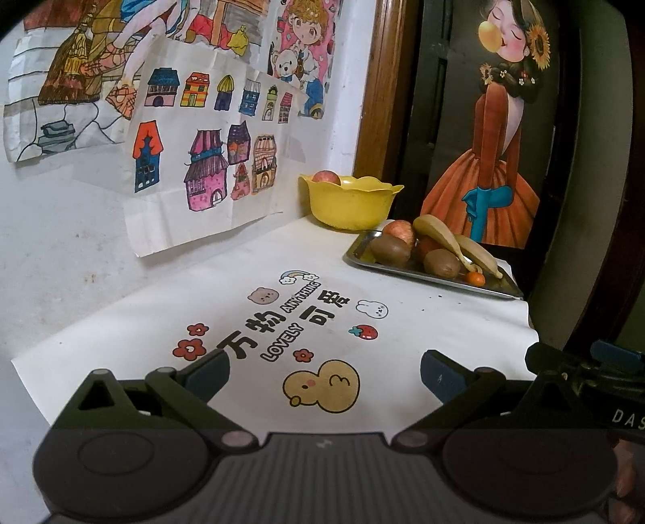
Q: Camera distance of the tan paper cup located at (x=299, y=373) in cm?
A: No tan paper cup visible.
